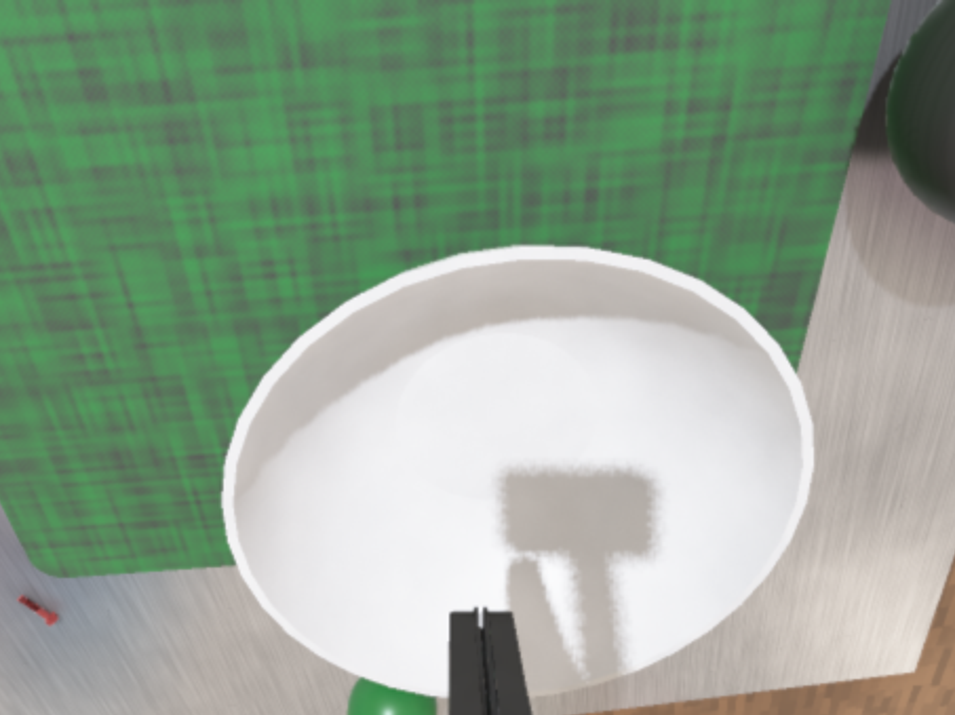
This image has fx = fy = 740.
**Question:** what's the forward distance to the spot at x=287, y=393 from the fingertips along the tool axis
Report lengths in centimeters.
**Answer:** 8.9 cm more.

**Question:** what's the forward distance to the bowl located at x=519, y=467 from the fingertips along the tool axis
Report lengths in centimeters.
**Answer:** 12.4 cm more.

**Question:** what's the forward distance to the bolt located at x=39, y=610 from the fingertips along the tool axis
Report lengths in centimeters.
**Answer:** 11.9 cm more.

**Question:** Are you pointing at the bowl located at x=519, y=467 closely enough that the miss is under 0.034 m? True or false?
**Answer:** false

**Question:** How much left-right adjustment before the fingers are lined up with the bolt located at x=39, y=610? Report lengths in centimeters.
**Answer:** Probably 16.9 cm to the left.

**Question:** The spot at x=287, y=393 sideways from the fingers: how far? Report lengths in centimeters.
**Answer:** Around 4.9 cm to the left.

